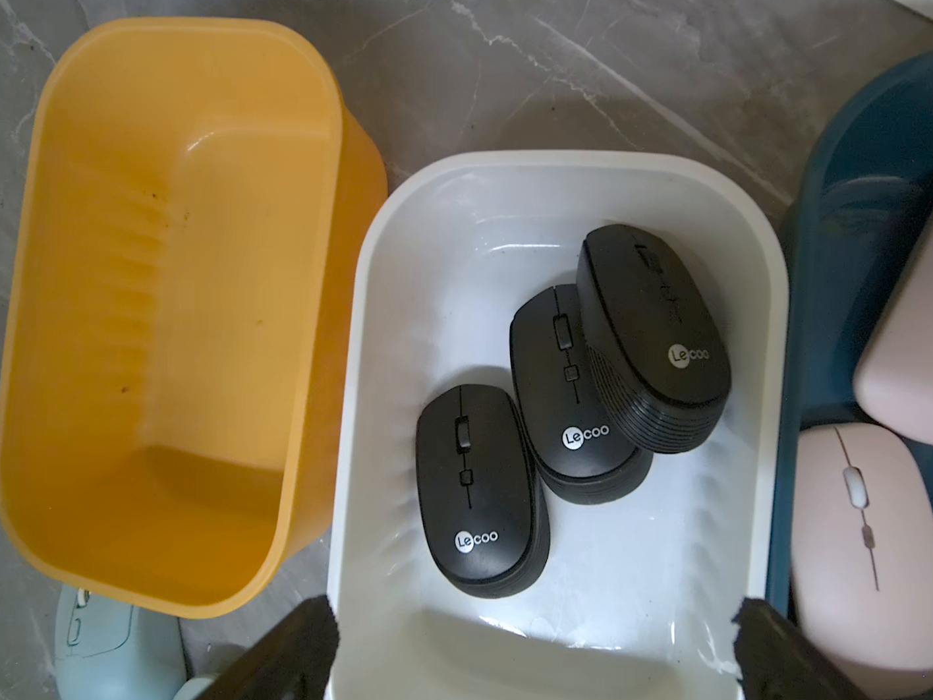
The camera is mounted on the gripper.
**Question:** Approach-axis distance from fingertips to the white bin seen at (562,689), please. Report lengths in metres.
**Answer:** approx. 0.072 metres

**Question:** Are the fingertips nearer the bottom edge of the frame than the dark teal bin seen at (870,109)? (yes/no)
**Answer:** yes

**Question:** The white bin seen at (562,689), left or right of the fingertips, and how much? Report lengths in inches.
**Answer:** right 0.9 inches

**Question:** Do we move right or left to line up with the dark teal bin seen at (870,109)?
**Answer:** right

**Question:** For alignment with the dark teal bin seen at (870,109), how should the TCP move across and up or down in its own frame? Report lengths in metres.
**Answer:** right 0.120 metres; up 0.094 metres

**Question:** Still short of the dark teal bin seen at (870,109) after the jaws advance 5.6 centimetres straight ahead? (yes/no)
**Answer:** yes

